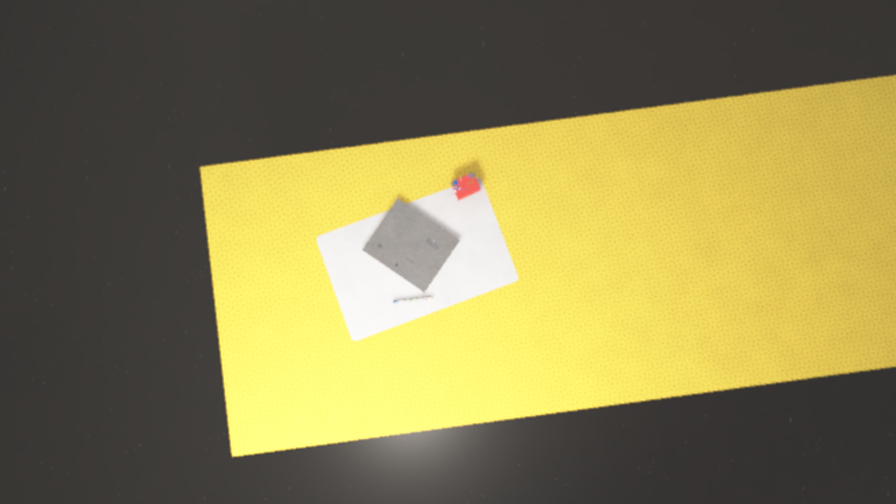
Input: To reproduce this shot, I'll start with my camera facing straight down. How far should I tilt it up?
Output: 3°
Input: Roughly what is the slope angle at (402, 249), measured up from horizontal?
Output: 1°
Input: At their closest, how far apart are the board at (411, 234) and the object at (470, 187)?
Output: 0.073 m
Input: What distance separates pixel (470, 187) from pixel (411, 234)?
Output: 0.170 m
